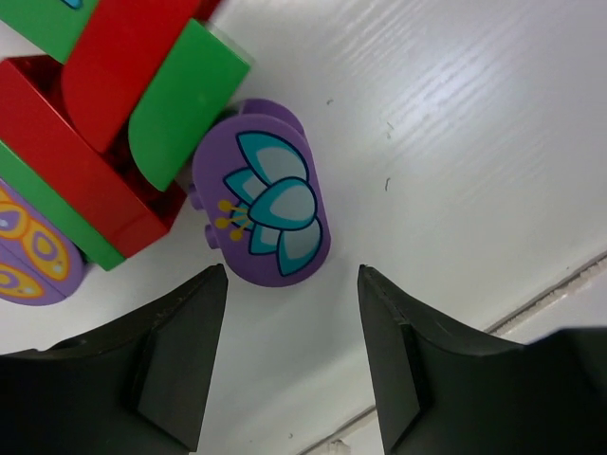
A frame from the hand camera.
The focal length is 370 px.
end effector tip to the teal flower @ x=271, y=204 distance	3.8 cm.
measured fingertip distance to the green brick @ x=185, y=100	7.6 cm.
